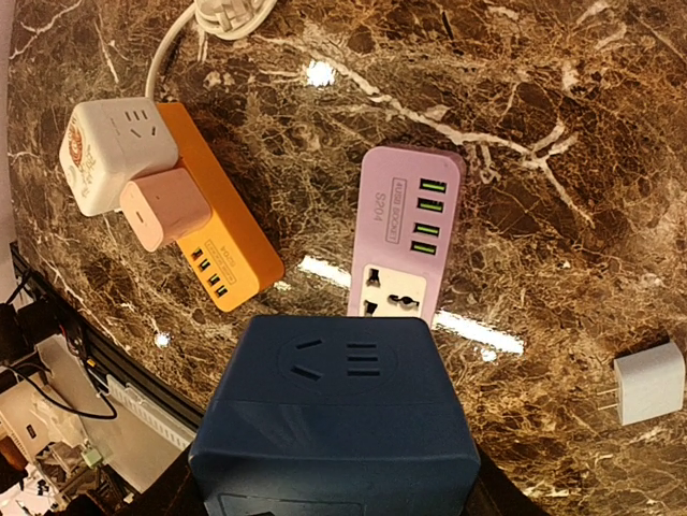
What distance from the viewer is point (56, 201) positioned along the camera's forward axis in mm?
382

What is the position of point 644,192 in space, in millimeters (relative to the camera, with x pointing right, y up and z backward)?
(164, 35, -144)

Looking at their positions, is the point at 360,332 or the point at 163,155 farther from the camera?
the point at 163,155

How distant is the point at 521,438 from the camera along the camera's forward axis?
22.0cm

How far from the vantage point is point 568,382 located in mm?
194

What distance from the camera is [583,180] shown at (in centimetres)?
15.9

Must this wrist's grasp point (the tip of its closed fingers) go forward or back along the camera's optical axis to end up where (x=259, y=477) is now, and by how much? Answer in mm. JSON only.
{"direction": "back", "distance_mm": 30}

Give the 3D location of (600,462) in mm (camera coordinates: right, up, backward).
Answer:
(201, -154, -197)

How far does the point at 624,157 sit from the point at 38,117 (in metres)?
0.596

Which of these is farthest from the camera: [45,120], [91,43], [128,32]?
[45,120]

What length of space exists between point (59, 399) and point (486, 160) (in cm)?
93.5

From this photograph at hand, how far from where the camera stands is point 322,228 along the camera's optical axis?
23.2cm

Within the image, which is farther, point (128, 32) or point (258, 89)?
point (128, 32)

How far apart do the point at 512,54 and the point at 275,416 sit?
190 millimetres

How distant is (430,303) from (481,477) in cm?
12.0

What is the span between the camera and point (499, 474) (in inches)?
2.81

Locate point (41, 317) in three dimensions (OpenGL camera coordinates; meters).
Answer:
(-0.449, -0.090, -0.438)

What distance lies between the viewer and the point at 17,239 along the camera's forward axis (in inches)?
19.69

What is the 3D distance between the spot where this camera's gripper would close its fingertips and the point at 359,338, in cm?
3.2

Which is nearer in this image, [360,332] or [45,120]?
[360,332]

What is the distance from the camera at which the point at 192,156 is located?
0.231 metres

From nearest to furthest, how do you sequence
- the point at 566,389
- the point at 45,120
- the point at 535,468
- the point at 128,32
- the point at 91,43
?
the point at 566,389 < the point at 535,468 < the point at 128,32 < the point at 91,43 < the point at 45,120

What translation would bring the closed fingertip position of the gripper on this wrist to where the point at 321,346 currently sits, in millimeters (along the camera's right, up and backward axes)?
(-4, 28, -4)

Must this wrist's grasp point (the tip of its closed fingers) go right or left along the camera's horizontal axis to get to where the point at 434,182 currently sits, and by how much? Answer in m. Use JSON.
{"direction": "right", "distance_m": 0.047}

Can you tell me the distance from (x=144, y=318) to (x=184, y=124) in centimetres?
22.3

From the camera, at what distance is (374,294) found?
0.198m

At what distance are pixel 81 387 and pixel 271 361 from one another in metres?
0.687
